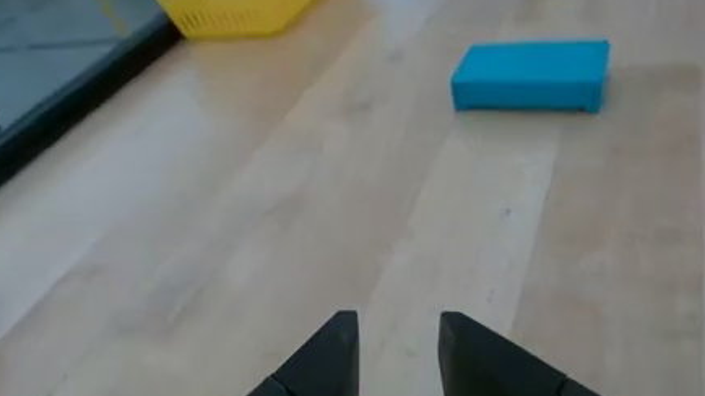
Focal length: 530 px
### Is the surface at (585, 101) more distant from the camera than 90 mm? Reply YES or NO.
YES

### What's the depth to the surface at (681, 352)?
13.3 cm.

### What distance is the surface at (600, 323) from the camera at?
It's 14.5 cm away.

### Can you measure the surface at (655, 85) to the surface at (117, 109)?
roughly 31.0 cm

